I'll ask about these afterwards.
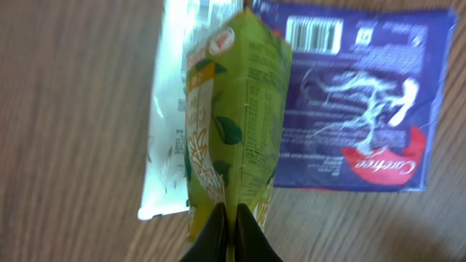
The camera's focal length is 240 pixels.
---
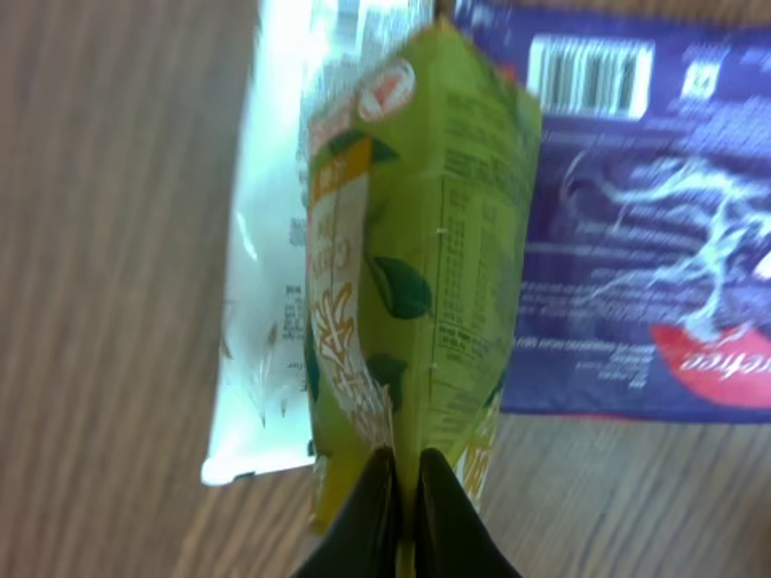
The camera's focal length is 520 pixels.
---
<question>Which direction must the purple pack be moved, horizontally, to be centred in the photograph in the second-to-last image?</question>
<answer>left</answer>
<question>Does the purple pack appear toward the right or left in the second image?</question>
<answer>right</answer>
